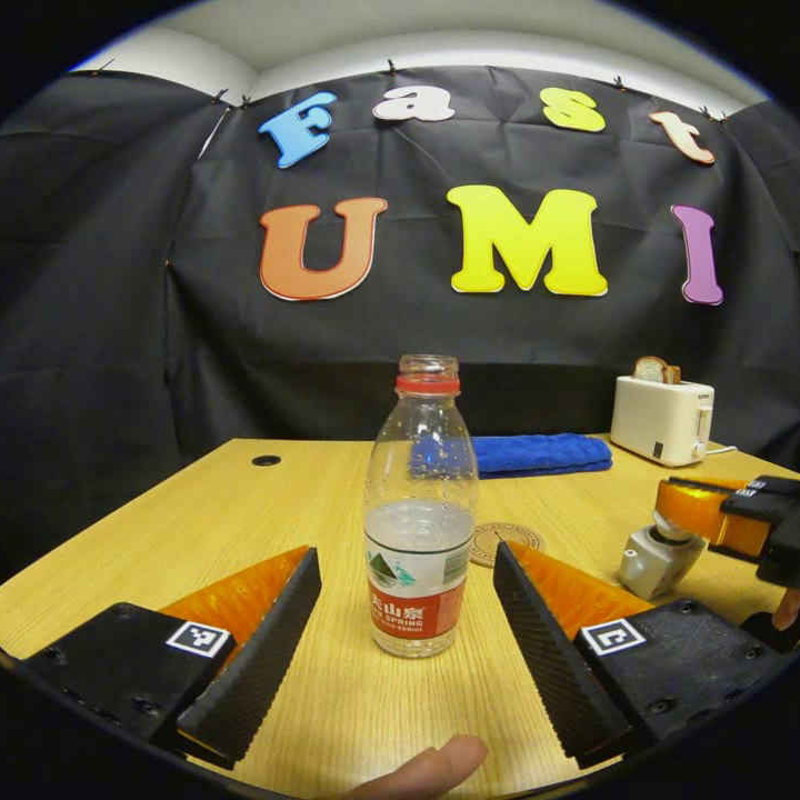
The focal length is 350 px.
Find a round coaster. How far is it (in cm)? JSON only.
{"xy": [491, 531], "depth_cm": 34.2}
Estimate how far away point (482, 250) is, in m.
0.654
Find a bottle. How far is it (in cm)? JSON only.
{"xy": [422, 479], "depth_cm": 14.6}
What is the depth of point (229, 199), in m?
0.646
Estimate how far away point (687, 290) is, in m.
0.628
